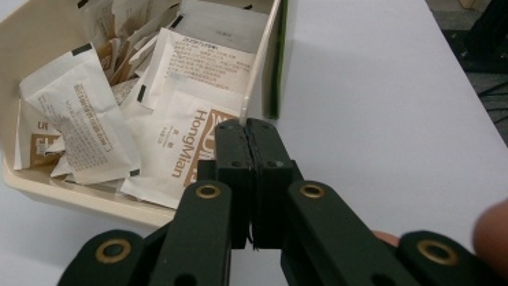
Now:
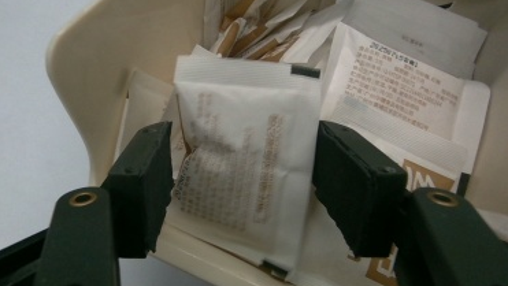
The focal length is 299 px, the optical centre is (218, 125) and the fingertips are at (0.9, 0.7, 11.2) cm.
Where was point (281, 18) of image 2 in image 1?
[137, 33]
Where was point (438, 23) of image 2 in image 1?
[242, 20]
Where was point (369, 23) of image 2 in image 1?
[195, 27]
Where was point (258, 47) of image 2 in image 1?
[127, 56]
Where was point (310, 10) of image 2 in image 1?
[162, 24]
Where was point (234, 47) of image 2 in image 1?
[117, 60]
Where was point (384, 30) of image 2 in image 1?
[204, 30]
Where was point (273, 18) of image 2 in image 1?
[133, 34]
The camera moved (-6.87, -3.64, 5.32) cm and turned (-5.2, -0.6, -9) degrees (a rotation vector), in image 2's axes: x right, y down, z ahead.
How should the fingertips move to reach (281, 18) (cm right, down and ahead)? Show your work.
Match in image 1: (137, 33)
Lens distortion: small
Without the rotation = (137, 33) rotated by (5.2, 0.6, 9) degrees = (156, -9)
Parallax in x = 156 - 281 = -125 px
Pixels from centre = 156 - 218 = -62 px
Depth = (focal length * move right - pixels from centre * move ahead) / parallax = (299 * (-6.87) - (-62) * 5.32) / (-125) = (-2054.13 - (-329.84)) / (-125) = -1724.29 / (-125) = 13.8 cm
Right of the camera = (x - centre x) * depth / focal length = (281 - 218) * 13.8 / 299 = 2.9 cm
Down from the camera = (y - centre y) * depth / focal length = (18 - 125) * 13.8 / 299 = -4.9 cm
Offset = (right, down, depth) - fingertips = (2.9, -4.9, 13.8) - (0.9, 0.7, 11.2) = (2.0, -5.6, 2.6) cm
Is that point where the fingertips would close? no
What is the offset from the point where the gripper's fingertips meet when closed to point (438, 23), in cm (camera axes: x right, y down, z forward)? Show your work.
Match in image 1: (242, 20)
Lens distortion: small
Without the rotation = (242, 20) rotated by (5.2, 0.6, 9) degrees = (265, -6)
Parallax in x = 265 - 438 = -173 px
Pixels from centre = 265 - 218 = 47 px
Depth = (focal length * move right - pixels from centre * move ahead) / parallax = (299 * (-6.87) - 47 * 5.32) / (-173) = (-2054.13 - 250.04) / (-173) = -2304.17 / (-173) = 13.3 cm
Right of the camera = (x - centre x) * depth / focal length = (438 - 218) * 13.3 / 299 = 9.8 cm
Down from the camera = (y - centre y) * depth / focal length = (23 - 125) * 13.3 / 299 = -4.5 cm
Offset = (right, down, depth) - fingertips = (9.8, -4.5, 13.3) - (0.9, 0.7, 11.2) = (8.9, -5.2, 2.1) cm
Is that point where the fingertips would close? no
